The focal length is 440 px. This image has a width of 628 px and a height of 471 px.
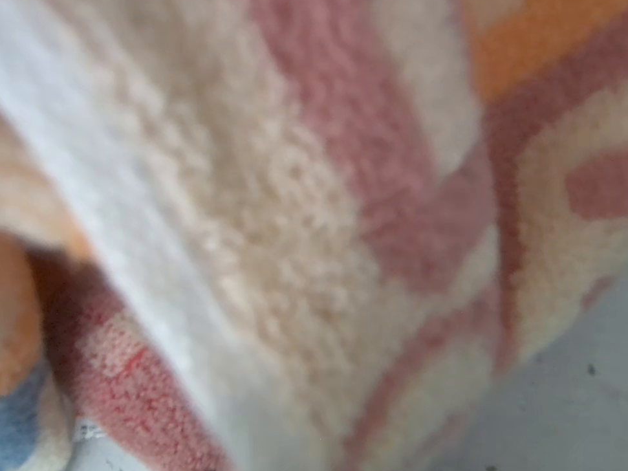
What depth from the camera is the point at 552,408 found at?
89 millimetres

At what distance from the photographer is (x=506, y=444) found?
9.3 cm

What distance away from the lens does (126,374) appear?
0.085 meters

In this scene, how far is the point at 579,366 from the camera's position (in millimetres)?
87

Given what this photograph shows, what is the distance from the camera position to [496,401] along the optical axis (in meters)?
0.093

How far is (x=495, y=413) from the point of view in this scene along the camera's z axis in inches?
3.66

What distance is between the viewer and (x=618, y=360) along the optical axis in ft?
0.276

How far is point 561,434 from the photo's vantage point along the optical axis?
0.089 m
